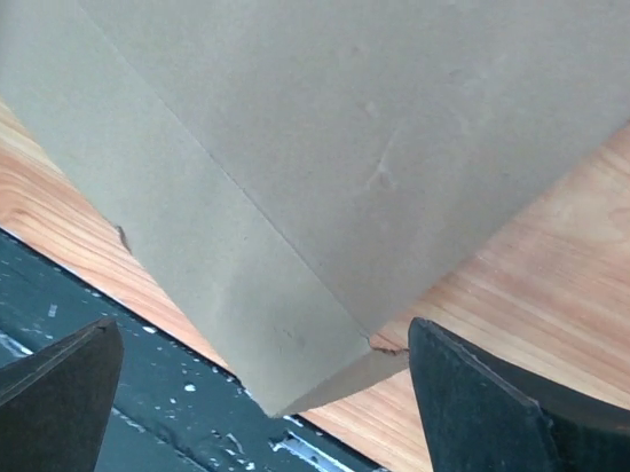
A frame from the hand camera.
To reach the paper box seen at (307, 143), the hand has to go right.
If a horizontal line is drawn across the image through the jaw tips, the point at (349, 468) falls below it.
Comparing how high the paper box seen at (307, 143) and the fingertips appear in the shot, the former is higher.
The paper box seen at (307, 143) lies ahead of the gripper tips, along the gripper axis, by 7 cm.
